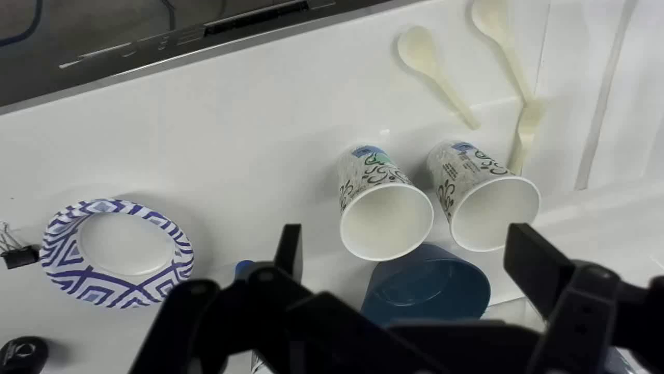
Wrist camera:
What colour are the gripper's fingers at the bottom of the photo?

Black

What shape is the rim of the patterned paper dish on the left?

The rim of the dish is round.

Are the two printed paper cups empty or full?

Both paper cups look empty.

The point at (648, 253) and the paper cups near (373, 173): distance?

~53.9 cm

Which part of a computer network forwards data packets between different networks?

A router

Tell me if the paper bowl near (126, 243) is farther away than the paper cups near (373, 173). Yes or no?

yes

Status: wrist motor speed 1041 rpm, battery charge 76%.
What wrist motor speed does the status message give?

1041 rpm

